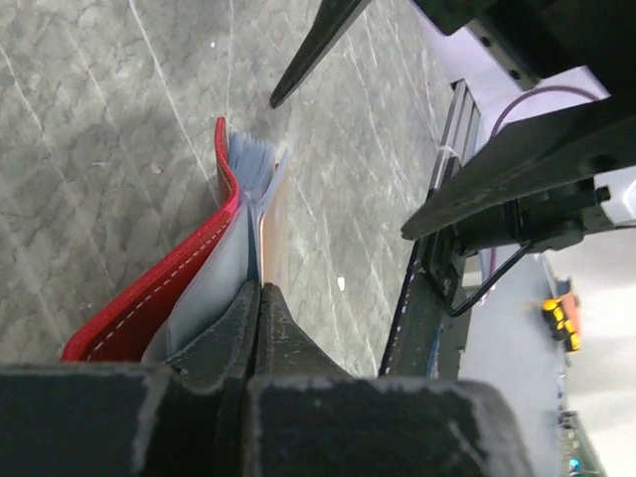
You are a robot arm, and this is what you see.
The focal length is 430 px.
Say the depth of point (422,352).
~40cm.
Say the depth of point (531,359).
~67cm.
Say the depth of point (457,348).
~45cm.
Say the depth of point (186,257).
~10cm.
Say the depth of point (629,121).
~14cm.
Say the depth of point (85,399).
~3cm.
